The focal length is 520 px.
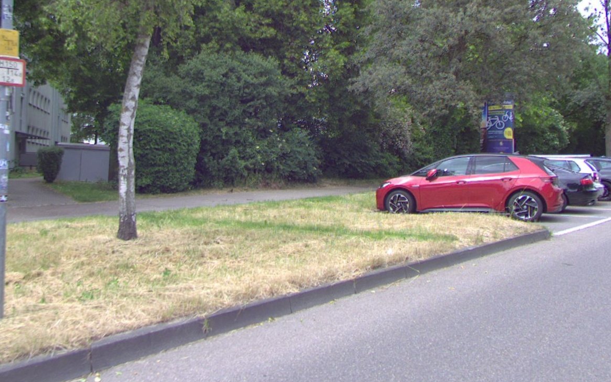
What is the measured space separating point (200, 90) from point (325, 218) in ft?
31.3

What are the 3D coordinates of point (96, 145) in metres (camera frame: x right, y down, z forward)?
(-8.42, -1.72, 20.08)

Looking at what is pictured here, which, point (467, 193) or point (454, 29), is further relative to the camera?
point (454, 29)

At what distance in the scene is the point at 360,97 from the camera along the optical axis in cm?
2241

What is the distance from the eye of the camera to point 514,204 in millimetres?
12721

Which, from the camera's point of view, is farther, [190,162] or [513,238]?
[190,162]

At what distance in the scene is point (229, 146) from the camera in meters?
19.3

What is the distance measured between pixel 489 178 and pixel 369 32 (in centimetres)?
971

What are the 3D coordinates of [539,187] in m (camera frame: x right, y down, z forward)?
(5.10, -0.12, 12.44)

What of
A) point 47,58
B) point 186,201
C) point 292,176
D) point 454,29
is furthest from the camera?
point 292,176

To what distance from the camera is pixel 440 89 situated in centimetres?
2083

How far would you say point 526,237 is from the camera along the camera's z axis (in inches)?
362

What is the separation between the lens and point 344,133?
2561 cm

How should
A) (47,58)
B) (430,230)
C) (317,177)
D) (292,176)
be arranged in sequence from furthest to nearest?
(317,177) > (292,176) > (47,58) > (430,230)

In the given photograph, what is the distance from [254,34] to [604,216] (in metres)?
13.5

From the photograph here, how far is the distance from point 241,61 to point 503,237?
1393 cm

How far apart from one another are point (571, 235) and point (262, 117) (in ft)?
41.0

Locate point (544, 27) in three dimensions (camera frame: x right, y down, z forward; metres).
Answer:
(9.18, -6.14, 21.33)

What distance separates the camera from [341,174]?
82.1 feet

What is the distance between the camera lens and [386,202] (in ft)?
45.6

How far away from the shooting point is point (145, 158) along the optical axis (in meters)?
16.3

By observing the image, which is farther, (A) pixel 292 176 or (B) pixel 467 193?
(A) pixel 292 176

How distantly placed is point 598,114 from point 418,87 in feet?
120
